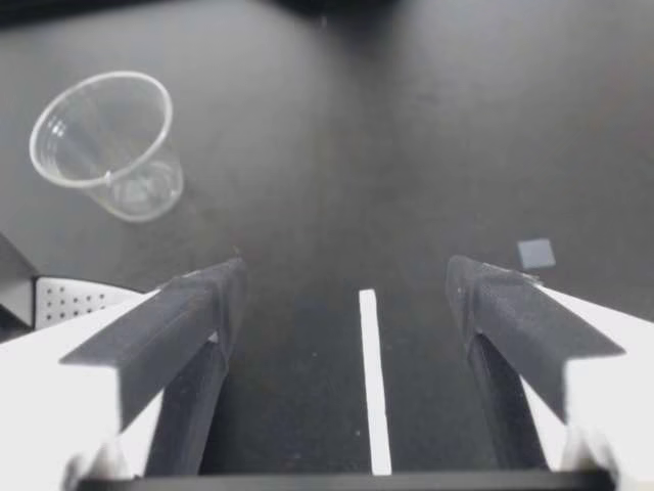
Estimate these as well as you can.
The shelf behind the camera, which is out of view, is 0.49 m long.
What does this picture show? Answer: An open gripper with dark fingertips is over a dark surface, with a clear plastic cup at the upper left, a thin white strip between the fingers, a small pale square on the right and a perforated light-coloured object at the left edge.
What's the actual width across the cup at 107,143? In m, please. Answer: Maybe 0.094 m.
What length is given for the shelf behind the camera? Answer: The shelf is given as 0.49 m long.
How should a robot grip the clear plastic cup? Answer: Gently, so it isn't crushed
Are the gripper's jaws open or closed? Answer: Open, with a gap between them
